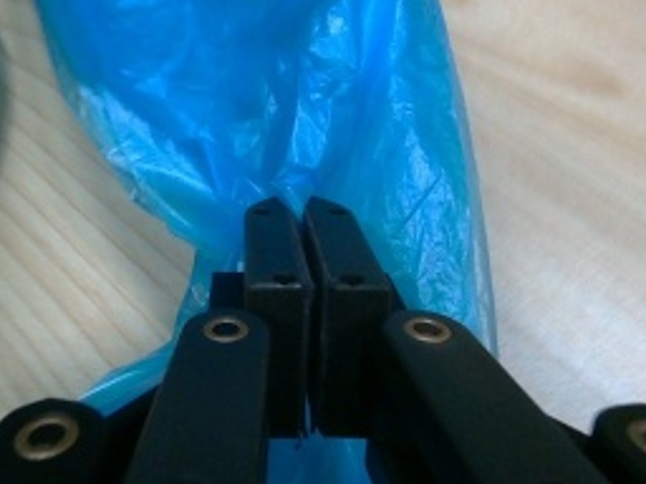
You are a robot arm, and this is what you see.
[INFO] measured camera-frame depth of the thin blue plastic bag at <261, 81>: 0.14 m
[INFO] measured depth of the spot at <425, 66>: 0.14 m
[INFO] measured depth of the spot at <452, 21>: 0.17 m
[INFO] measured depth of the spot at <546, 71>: 0.16 m
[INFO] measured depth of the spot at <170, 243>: 0.14 m
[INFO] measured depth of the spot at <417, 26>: 0.14 m
